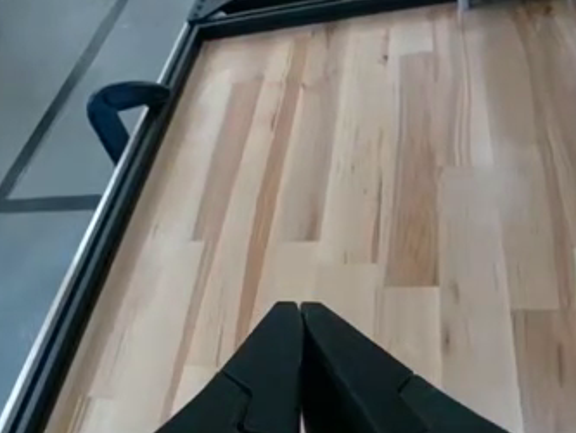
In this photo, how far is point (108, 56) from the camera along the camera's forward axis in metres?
2.557

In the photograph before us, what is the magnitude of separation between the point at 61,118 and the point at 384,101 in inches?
80.56

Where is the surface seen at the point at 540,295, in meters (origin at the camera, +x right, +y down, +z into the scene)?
(0.166, 0.052, 0.376)

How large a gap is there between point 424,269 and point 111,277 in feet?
0.856

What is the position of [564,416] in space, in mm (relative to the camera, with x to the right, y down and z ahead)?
(158, 114, 323)

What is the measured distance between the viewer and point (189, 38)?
0.691m

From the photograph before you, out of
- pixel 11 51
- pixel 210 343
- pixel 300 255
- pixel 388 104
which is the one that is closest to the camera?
pixel 210 343

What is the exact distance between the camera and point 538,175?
44.2 cm

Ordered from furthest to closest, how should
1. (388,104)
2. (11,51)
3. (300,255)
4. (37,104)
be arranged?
(11,51)
(37,104)
(388,104)
(300,255)

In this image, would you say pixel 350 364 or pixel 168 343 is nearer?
pixel 350 364

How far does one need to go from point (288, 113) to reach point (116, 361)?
292mm

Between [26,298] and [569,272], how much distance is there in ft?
5.214

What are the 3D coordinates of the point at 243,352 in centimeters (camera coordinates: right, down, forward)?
(-0.7, 2.0, 8.1)

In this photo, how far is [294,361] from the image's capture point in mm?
79

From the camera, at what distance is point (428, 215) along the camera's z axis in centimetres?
44.2

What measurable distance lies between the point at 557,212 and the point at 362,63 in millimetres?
266

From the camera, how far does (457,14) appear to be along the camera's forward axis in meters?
0.609

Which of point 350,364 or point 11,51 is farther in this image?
point 11,51

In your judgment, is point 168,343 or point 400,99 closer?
point 168,343

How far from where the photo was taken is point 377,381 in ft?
0.238

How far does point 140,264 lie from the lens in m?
0.480

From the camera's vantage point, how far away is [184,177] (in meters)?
0.542

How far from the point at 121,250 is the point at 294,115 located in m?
0.215
